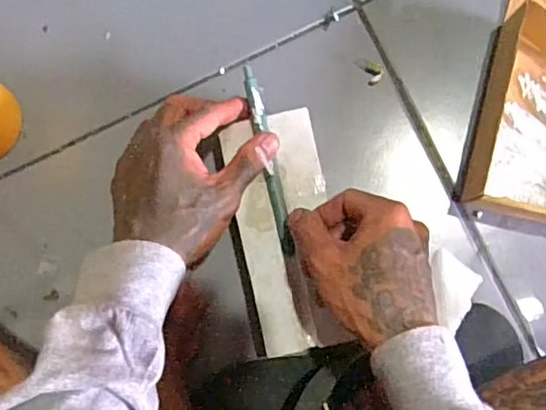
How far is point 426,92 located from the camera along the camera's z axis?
0.462 metres

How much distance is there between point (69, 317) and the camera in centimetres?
30.7

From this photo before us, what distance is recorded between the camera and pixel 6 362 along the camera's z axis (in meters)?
0.336

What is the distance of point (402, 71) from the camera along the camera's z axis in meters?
0.466

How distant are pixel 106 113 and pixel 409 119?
0.260 m

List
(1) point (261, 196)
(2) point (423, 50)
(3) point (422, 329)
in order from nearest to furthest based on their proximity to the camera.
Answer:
1. (3) point (422, 329)
2. (1) point (261, 196)
3. (2) point (423, 50)

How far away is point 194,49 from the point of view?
1.578 feet

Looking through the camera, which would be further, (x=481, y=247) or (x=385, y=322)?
(x=481, y=247)

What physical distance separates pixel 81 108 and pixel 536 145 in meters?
0.383

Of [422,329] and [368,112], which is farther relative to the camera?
[368,112]

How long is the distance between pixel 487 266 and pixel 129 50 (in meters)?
0.351

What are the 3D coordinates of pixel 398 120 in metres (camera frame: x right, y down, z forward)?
(0.105, -0.072, 0.468)

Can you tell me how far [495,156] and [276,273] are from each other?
0.683 ft

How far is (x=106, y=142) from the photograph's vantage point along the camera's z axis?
48.1 centimetres

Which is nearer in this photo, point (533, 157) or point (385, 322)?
point (385, 322)

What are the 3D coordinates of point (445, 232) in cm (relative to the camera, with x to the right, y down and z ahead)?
(14.2, 2.3, 45.6)

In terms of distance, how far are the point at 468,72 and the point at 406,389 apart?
279 millimetres

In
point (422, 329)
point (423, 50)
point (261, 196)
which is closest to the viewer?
point (422, 329)

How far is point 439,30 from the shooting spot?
46.4 cm

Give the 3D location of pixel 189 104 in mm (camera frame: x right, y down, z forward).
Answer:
(-62, -75, 412)

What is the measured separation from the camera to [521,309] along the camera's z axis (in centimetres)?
43.4

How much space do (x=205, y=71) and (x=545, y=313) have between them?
339 millimetres

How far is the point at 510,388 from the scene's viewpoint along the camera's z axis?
1.154 ft
